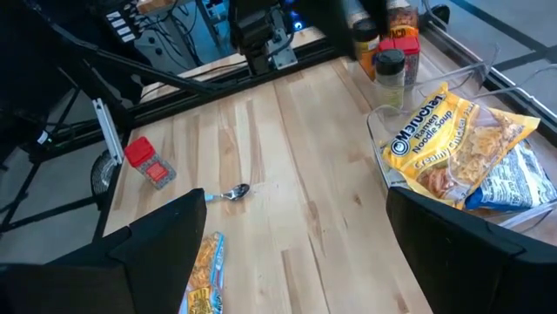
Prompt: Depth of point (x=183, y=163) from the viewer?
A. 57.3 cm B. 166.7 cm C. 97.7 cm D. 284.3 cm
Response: A.

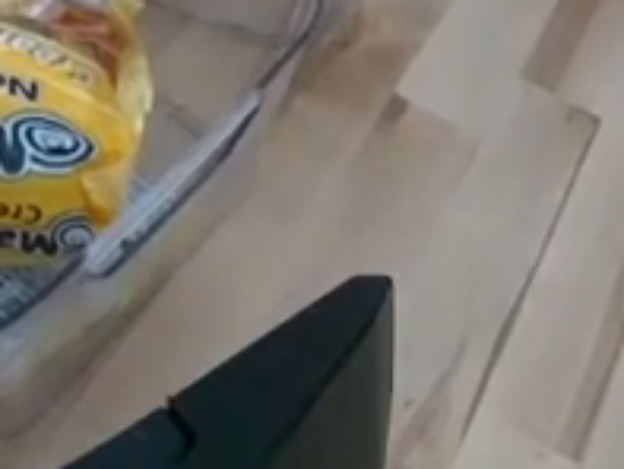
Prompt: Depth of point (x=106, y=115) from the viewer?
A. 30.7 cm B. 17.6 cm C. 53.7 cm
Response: A.

